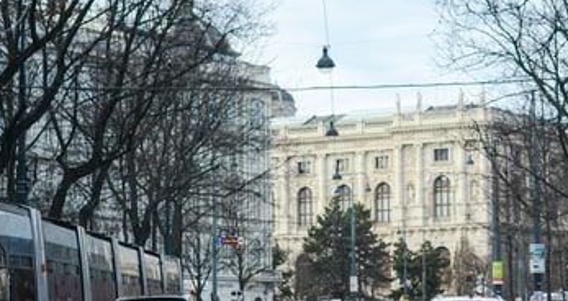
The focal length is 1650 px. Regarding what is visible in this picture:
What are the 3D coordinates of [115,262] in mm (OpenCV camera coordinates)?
(-4114, 2737, 40353)

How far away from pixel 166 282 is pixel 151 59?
1010 centimetres

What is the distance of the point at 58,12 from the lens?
38.3 metres

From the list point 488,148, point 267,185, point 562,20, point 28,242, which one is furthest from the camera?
point 267,185

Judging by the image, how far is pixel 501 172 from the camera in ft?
204

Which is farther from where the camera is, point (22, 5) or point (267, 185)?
point (267, 185)

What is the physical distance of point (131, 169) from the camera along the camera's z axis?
55.1 metres

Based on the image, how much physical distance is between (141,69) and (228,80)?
3.14 m

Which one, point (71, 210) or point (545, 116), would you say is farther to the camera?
point (71, 210)

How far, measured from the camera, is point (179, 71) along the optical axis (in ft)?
151

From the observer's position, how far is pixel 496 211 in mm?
70623

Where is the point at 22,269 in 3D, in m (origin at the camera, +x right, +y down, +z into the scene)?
(-4.57, 2.07, 28.88)

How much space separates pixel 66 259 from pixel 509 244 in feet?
148

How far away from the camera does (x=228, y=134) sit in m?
56.7

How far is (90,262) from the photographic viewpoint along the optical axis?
3607cm

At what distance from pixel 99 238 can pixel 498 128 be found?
1861cm

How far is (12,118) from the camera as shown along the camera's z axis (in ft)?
130

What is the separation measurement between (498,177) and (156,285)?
1724 cm

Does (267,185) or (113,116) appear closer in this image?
(113,116)

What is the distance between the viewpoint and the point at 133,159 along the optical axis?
185 feet

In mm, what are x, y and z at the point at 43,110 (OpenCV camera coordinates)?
(-5398, -899, 37157)

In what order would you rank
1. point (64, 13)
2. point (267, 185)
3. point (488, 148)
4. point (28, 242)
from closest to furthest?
1. point (28, 242)
2. point (64, 13)
3. point (488, 148)
4. point (267, 185)

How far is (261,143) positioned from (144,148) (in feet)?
14.6
